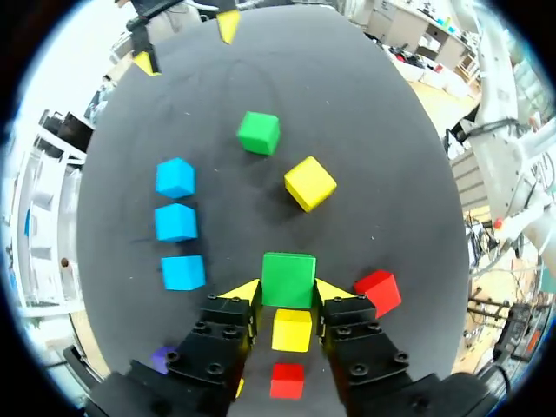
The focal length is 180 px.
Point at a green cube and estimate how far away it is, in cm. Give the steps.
Location: (288, 276)
Endpoints: (260, 279), (314, 282)
Size in pixels = √((314 - 260)² + (282 - 279)²) = 54 px
True size ≈ 3.2 cm
Depth = focal length × true size / size in pixels = 180 × 3.2 / 54 = 10.7 cm
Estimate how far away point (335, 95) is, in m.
0.20
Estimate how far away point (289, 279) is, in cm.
10.2
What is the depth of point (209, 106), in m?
0.20
